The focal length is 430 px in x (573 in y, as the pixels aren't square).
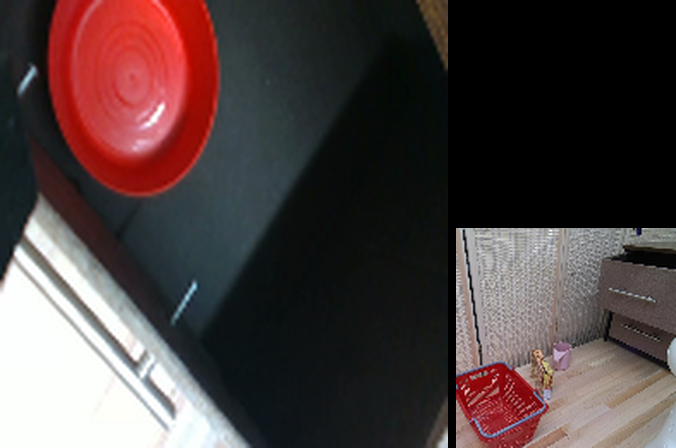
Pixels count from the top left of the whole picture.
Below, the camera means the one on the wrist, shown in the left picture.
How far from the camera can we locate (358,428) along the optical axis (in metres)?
0.291

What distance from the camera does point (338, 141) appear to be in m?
0.413

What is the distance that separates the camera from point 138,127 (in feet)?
1.118

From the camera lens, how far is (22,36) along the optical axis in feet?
1.030

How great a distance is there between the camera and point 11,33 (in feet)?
1.021

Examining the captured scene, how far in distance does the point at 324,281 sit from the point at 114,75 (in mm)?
218

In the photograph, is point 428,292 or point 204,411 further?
point 428,292

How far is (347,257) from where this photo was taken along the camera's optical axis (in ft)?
1.248

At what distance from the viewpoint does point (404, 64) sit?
413 millimetres

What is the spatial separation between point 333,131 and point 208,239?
0.475ft

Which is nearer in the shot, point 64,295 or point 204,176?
point 64,295

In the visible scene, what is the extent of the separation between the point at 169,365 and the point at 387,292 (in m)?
0.219

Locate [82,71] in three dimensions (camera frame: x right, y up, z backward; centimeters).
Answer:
(-10.6, 8.5, -32.5)

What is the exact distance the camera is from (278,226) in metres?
0.400

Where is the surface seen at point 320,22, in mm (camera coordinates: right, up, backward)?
(88, 137, -399)

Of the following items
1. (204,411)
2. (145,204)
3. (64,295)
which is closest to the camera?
(204,411)

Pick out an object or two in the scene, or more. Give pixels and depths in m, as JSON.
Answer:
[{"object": "open top drawer", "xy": [299, 229], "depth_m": 0.407}, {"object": "orange-red bowl", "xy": [131, 89], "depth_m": 0.338}]

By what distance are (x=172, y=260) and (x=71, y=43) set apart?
0.484ft
